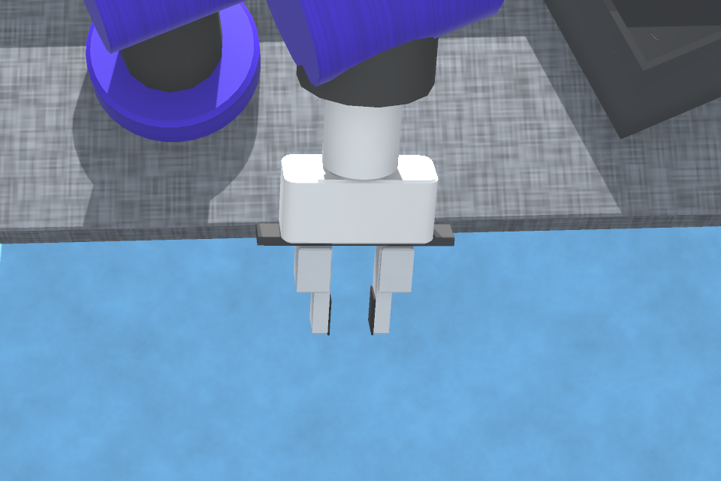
The spot at pixel <665, 68> and the spot at pixel <421, 424>: which is further from the camera? Use a full sentence.
Between the spot at pixel <421, 424> and the spot at pixel <665, 68>, the one that lies farther from the camera is the spot at pixel <421, 424>.
Camera distance of the spot at pixel <181, 93>? (Unit: m) Use a full sentence.
The distance from the camera to the spot at pixel <181, 93> is 1.46 m.
Range to the spot at pixel <663, 105>? (Unit: m) Use a full sentence.
The camera sees the spot at pixel <663, 105> at a depth of 1.46 m.
How much greater is the camera distance to the spot at pixel <675, 92> than to the spot at pixel <447, 14>? (Unit: m) Use a full sentence.
The offset in depth of the spot at pixel <675, 92> relative to the spot at pixel <447, 14> is 0.41 m.
Checking: how far is the spot at pixel <291, 65> from my camera right now? (Unit: m) Use a full sentence.
The spot at pixel <291, 65> sits 1.51 m from the camera.
How distant is the spot at pixel <447, 14> from the spot at pixel <291, 65>? (Unit: m) Use a full sentence.
Measured point to point, the spot at pixel <291, 65> and the spot at pixel <447, 14> are 0.48 m apart.
